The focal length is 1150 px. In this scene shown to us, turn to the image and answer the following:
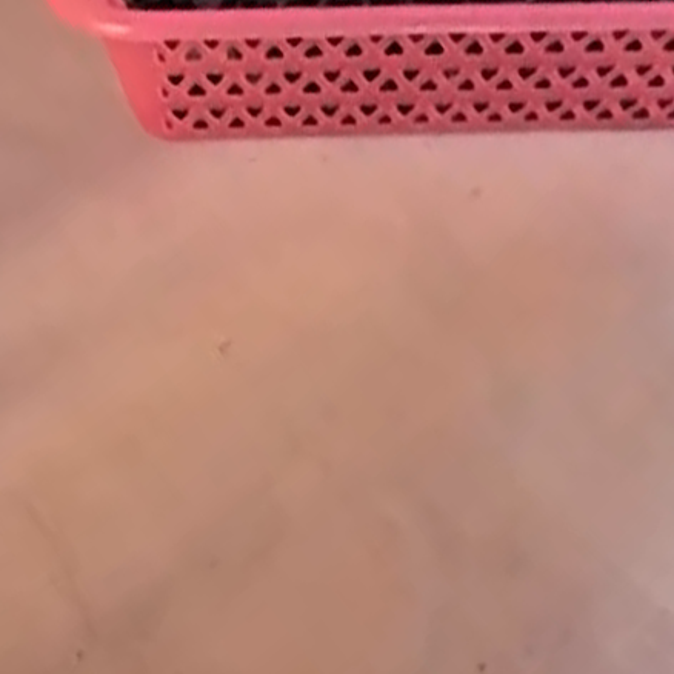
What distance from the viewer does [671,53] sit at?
43.4 centimetres

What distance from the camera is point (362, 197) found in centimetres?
43.9

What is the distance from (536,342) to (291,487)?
0.355 feet

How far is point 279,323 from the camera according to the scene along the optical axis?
0.385 meters

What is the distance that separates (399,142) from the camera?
0.462 metres

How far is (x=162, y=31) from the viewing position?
396 mm

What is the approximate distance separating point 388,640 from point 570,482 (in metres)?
0.083

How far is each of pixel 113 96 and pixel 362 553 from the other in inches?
9.27

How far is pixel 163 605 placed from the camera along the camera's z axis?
12.56 inches

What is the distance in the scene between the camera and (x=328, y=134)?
46.0cm

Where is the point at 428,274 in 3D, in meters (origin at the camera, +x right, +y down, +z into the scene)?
(0.033, -0.022, 0.412)

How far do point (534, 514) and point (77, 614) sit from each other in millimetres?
140

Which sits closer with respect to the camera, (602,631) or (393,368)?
(602,631)

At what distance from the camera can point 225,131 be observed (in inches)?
17.79

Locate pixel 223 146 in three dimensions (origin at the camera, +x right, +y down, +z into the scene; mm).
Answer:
(-45, -75, 456)

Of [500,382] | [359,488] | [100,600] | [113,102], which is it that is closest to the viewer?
[100,600]

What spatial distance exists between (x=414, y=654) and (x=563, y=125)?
23.8 centimetres

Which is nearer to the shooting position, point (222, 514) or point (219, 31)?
point (222, 514)

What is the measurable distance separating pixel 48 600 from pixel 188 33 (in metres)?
0.200

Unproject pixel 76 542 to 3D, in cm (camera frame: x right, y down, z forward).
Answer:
(-7.5, 5.9, 32.7)

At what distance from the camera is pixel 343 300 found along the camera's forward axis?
39.7 cm

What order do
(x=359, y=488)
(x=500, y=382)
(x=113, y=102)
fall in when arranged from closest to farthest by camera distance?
1. (x=359, y=488)
2. (x=500, y=382)
3. (x=113, y=102)

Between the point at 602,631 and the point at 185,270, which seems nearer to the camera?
the point at 602,631
